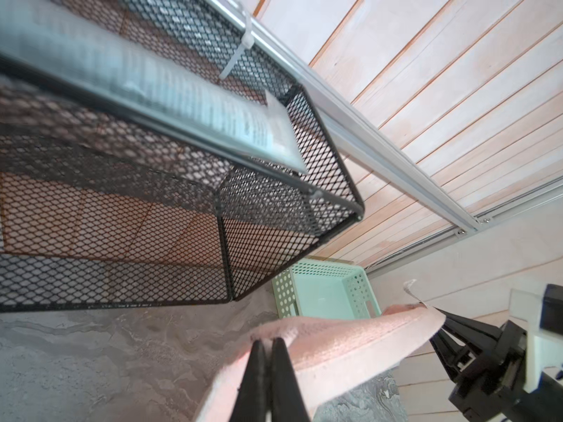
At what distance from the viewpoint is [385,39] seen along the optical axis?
9.02 inches

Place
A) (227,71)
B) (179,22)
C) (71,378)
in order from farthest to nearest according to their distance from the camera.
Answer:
(71,378) → (227,71) → (179,22)

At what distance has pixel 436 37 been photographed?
0.801 ft

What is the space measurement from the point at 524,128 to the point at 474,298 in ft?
1.519

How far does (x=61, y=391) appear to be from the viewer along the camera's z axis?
10.38 inches

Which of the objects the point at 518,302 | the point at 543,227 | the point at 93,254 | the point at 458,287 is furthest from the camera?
the point at 458,287

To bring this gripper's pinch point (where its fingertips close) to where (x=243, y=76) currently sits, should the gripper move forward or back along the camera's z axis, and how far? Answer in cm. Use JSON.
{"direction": "forward", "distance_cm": 6.5}

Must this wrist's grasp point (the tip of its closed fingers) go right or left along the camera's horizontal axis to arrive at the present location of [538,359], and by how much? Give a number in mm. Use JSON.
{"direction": "right", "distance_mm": 241}

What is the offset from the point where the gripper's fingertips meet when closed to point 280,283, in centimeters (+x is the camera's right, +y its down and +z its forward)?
(0.1, 10.7, 45.7)

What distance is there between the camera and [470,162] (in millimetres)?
458

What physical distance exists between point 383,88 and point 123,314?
17.78 inches

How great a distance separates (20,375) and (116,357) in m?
0.096

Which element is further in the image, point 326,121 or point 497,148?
point 497,148

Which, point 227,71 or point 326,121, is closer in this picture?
point 227,71

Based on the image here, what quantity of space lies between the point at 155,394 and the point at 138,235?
0.215 m

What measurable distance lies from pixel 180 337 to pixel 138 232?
178 millimetres

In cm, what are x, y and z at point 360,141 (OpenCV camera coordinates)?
(8.7, -7.2, 26.9)

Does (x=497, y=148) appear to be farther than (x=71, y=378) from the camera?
Yes

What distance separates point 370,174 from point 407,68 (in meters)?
0.168

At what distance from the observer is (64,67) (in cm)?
7.2

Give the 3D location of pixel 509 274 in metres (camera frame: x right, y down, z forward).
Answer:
(0.586, 0.152, 0.638)

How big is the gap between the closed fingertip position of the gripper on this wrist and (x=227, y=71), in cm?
15.3

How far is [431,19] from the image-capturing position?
0.746ft

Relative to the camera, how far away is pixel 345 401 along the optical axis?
1.793ft

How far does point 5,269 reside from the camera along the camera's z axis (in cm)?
28.2

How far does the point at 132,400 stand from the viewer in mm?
303

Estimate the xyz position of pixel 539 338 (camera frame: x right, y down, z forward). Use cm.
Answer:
(23.0, 10.6, 22.1)
